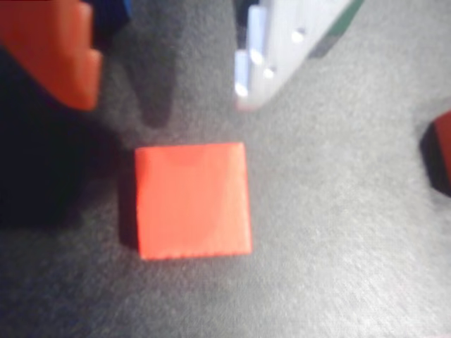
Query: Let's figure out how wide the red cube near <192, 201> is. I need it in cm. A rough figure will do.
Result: That'd be about 3 cm.
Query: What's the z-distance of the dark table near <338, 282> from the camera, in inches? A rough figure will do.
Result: That's 6 in.
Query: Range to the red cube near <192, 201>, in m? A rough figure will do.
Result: Somewhere near 0.13 m.
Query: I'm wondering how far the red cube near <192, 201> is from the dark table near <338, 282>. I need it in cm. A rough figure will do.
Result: It's about 6 cm.
